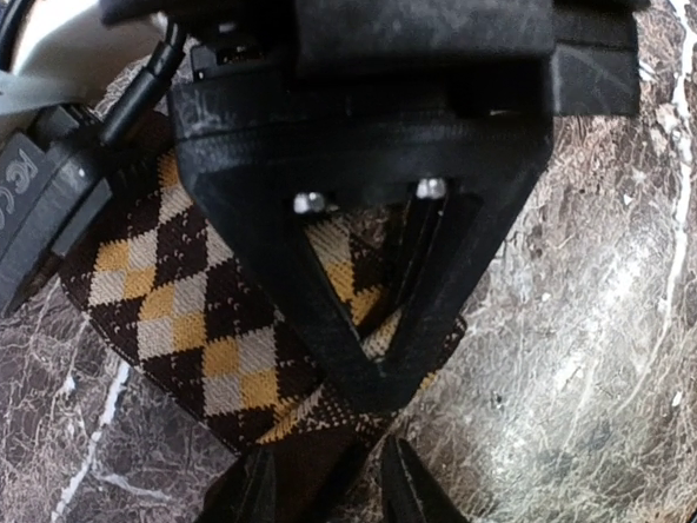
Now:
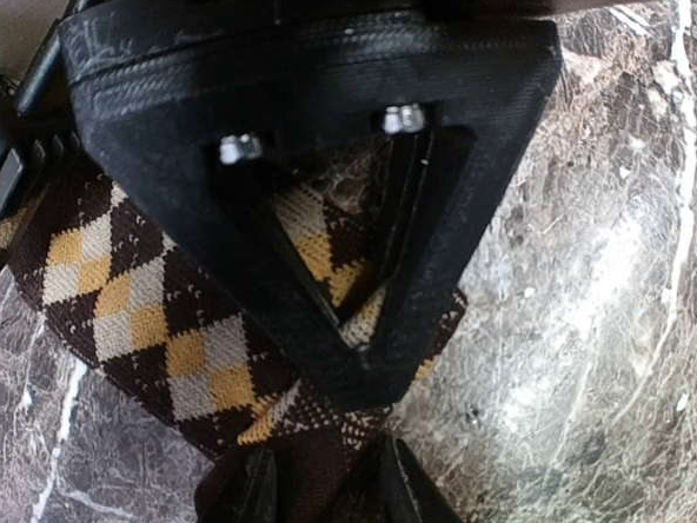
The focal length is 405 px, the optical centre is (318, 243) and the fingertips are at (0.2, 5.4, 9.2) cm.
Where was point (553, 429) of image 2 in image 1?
[565, 416]
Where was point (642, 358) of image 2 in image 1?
[641, 358]
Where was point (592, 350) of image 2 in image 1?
[599, 348]
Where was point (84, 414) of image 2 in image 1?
[131, 398]
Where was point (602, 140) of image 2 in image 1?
[609, 172]
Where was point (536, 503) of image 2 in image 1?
[550, 484]
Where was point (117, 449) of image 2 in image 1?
[163, 432]
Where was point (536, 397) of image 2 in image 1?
[550, 387]
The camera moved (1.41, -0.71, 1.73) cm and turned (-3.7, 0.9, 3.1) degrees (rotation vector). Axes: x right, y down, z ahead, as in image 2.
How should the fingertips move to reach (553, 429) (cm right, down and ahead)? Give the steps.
In image 1: (565, 416)
Lens distortion: large, but it has little effect on this depth
With the camera's turn undone = (565, 416) rotated by (3.7, -0.9, -3.1) degrees = (559, 372)
Shift in y = 372 - 429 = -57 px
Pixels from centre = 372 - 243 = 129 px
Depth = (focal length * move down - pixels from centre * move ahead) / shift = (405 * (-0.71) - 129 * 1.73) / (-57) = (-287.55 - 223.17) / (-57) = -510.72 / (-57) = 9.0 cm
Right of the camera: about 6.4 cm
Down from the camera: about 5.1 cm
From the fingertips = (right, down, depth) - fingertips = (6.4, 5.1, 9.0) - (0.2, 5.4, 9.2) = (6.2, -0.3, -0.2) cm
Between the fingers? no
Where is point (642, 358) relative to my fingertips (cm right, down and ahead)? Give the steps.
In image 1: (641, 358)
Lens distortion: large, but it has little effect on this depth
With the camera's turn undone = (641, 358) rotated by (3.7, -0.9, -3.1) degrees = (631, 312)
Shift in y = 312 - 358 = -46 px
Pixels from centre = 312 - 243 = 69 px
Depth = (focal length * move down - pixels from centre * move ahead) / shift = (405 * (-0.71) - 69 * 1.73) / (-46) = (-287.55 - 119.37) / (-46) = -406.92 / (-46) = 8.8 cm
Right of the camera: about 9.4 cm
Down from the camera: about 3.4 cm
From the fingertips = (right, down, depth) - fingertips = (9.4, 3.4, 8.8) - (0.2, 5.4, 9.2) = (9.2, -2.0, -0.4) cm
Between the fingers? no
